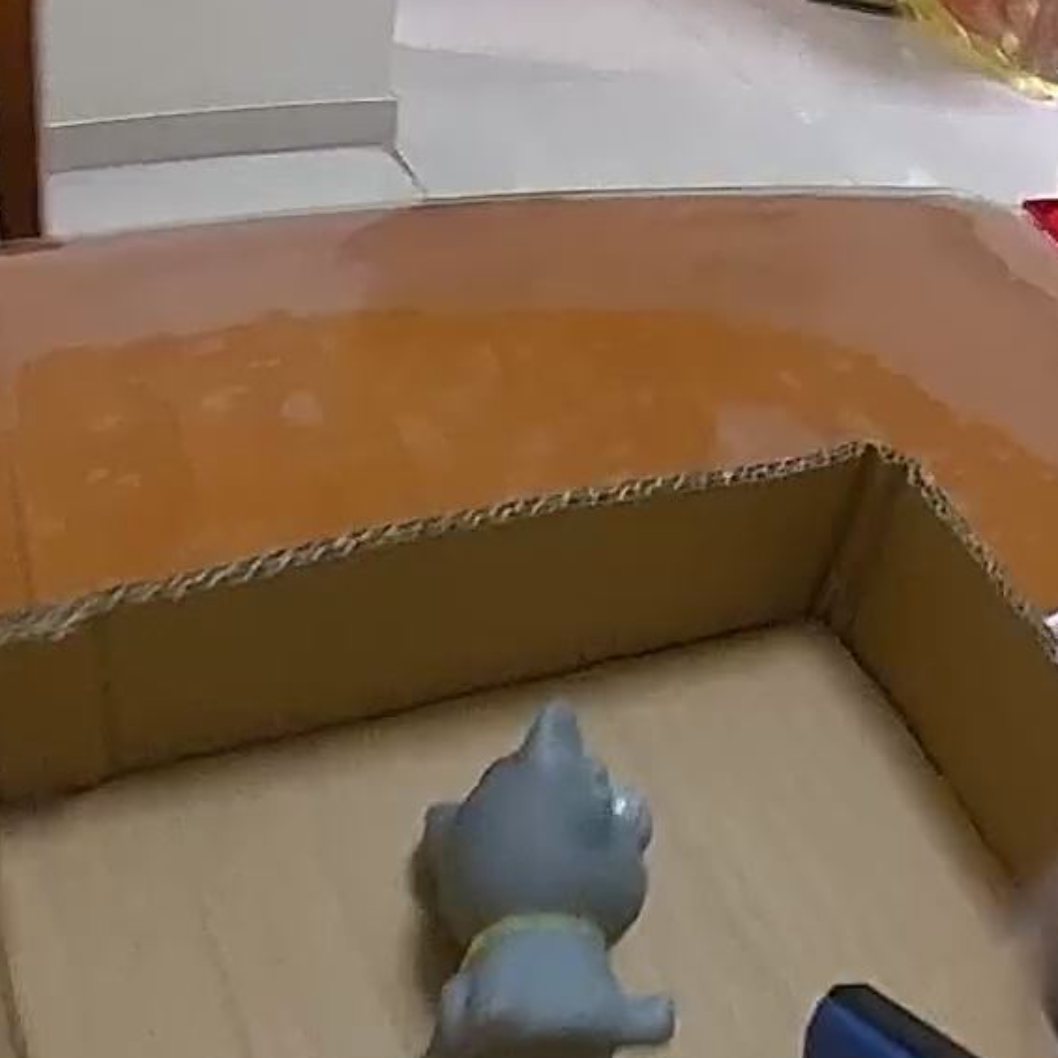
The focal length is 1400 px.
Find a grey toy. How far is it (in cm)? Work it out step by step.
Pixel: (532, 866)
Opposite edges: (429, 903), (641, 903)
Size in the image = 641 − 429 = 212 px
Physical size ≈ 4.4 cm
Depth = focal length × physical size / size in the image = 1400 × 4.4 / 212 = 29.1 cm
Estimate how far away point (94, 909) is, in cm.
31.2
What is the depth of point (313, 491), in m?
0.431
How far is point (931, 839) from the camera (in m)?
0.338
